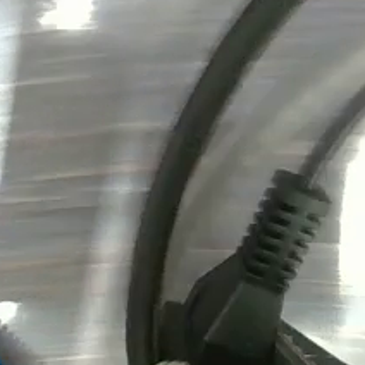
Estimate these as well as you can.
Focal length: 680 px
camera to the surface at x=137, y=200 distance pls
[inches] Depth: 5.7 in.
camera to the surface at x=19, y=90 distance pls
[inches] Depth: 5.5 in.
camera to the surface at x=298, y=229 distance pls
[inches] Depth: 5.1 in.
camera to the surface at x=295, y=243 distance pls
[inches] Depth: 5.1 in.
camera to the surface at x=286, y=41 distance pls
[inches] Depth: 5.3 in.
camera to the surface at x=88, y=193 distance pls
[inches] Depth: 5.7 in.
